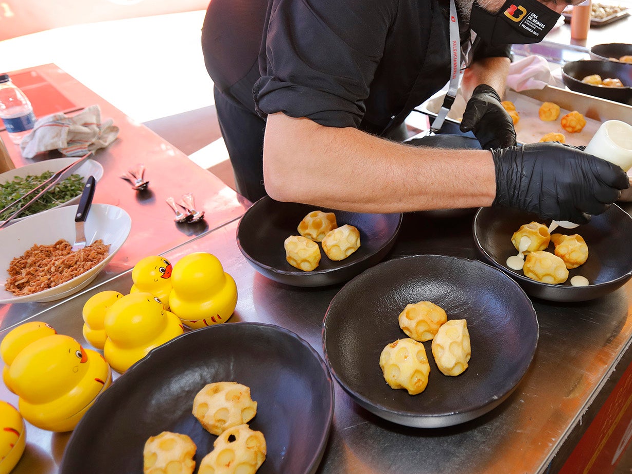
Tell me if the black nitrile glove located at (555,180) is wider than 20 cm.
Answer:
No
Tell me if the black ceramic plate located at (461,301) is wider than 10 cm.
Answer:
Yes
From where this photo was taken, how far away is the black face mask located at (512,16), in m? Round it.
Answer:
0.86 m
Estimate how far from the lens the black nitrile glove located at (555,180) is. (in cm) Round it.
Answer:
73 cm
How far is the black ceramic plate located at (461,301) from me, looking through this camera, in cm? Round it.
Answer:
72 cm
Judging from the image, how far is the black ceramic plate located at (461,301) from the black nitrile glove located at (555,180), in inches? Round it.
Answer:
7 in
